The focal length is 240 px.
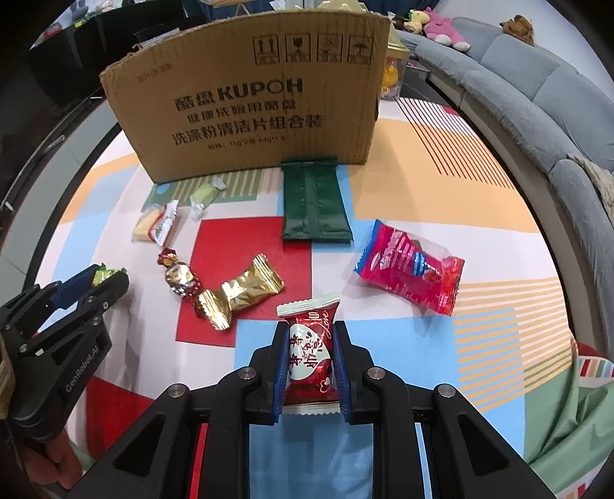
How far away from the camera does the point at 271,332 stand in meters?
0.15

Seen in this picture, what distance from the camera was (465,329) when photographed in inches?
5.60

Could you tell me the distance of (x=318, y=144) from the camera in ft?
0.64

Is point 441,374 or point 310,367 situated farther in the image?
point 441,374

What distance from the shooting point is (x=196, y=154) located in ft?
0.62

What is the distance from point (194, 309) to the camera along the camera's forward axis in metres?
0.14

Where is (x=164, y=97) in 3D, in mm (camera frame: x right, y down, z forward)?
(-116, -133, 125)

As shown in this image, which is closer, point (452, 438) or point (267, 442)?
point (452, 438)

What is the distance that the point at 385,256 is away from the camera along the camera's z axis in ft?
0.46

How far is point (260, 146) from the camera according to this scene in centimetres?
19.1

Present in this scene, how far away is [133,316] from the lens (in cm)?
14.9

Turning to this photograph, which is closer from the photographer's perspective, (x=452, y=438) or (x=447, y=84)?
(x=452, y=438)

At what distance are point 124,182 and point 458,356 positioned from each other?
15.95 inches

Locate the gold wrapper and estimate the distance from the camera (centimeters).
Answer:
(245, 289), 15.0 centimeters

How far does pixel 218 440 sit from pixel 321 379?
0.06 metres

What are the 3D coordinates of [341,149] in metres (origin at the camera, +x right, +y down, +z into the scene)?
(0.029, -0.106, 0.199)

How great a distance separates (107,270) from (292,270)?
0.16m

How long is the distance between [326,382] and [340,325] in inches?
1.10

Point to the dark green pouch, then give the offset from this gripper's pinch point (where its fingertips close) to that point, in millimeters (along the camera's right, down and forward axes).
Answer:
(315,203), offset (3, -84, 54)
